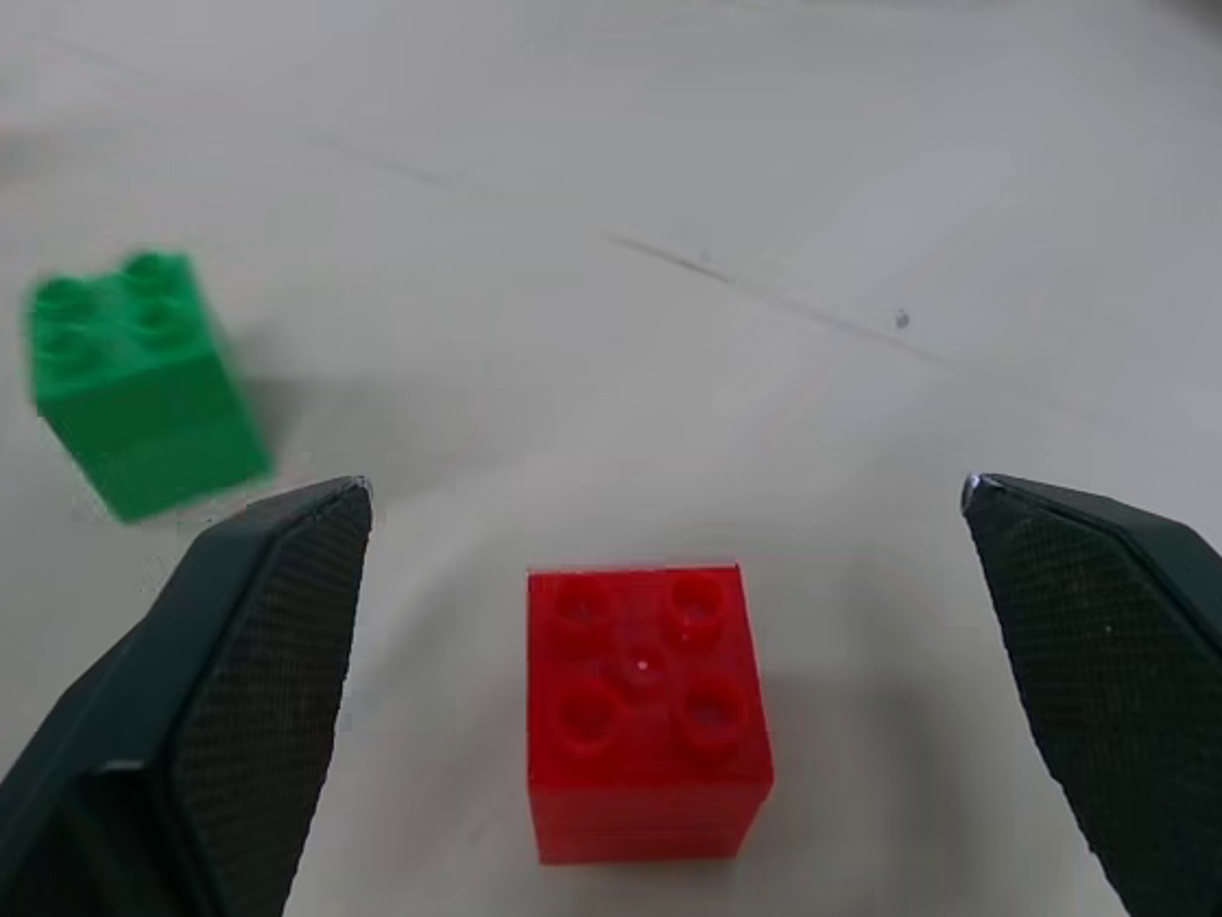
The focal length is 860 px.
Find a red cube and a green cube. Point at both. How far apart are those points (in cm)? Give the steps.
Red cube: pixel (644, 706), depth: about 11.1 cm
Green cube: pixel (140, 385), depth: about 15.3 cm
Offset across the image: about 9.7 cm
Depth offset = 15.3 - 11.1 = 4.2 cm
Distance = sqrt(offset across the image^2 + depth offset^2) = sqrt(9.7^2 + 4.2^2) = 10.6 cm
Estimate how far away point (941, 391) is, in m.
0.19
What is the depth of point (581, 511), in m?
0.17
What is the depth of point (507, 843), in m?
0.13
